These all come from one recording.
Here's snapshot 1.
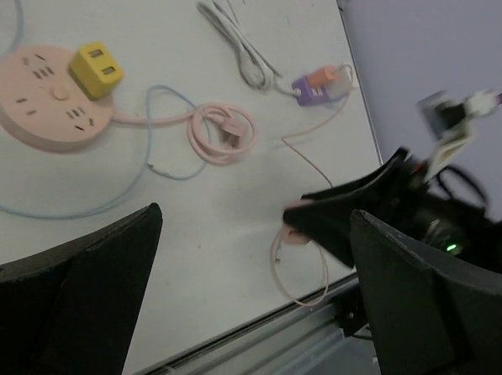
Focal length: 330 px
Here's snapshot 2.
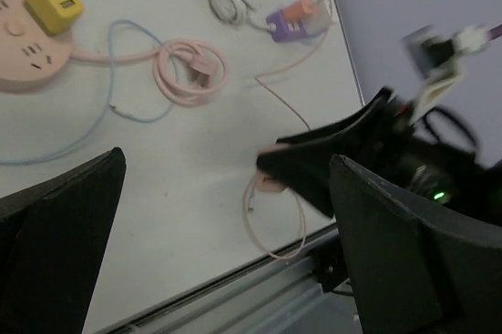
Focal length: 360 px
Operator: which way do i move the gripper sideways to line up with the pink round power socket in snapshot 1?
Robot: left
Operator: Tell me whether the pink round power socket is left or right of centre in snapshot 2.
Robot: left
